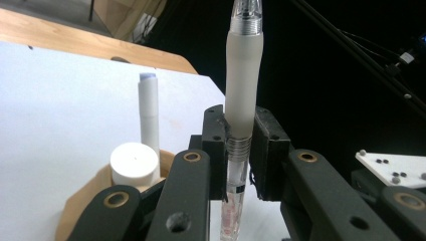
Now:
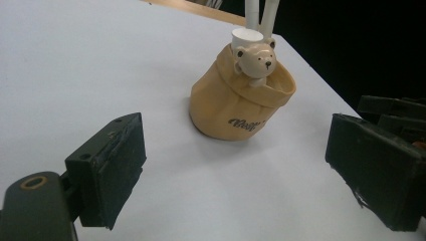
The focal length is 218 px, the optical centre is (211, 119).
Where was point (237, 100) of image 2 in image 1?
out of view
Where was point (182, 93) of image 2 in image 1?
[52, 206]
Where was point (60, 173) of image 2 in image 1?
out of view
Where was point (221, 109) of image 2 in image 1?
out of view
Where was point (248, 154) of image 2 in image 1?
out of view
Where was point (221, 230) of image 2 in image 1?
out of view
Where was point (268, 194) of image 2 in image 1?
out of view
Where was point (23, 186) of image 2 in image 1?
on the gripper
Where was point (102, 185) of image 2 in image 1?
on the gripper
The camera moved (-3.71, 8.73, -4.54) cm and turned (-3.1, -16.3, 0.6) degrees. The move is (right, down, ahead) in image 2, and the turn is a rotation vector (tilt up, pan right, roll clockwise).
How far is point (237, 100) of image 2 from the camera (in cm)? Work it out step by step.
Match in image 1: out of view, so can't triangulate
Depth by eye ≈ 18.5 cm
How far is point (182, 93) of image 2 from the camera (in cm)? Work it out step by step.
Match in image 1: (52, 206)
Lens distortion: small
With the camera's turn undone = (52, 206) rotated by (3.1, 16.3, -0.6) degrees = (135, 183)
Disparity in y = 183 - 93 = 90 px
Pixels from centre = 183 - 119 = 64 px
Depth = (focal length × move down - pixels from centre × move ahead) / disparity = (218 × 8.73 - 64 × (-4.54)) / 90 = (1903.14 - (-290.56)) / 90 = 2193.7 / 90 = 24.4 cm
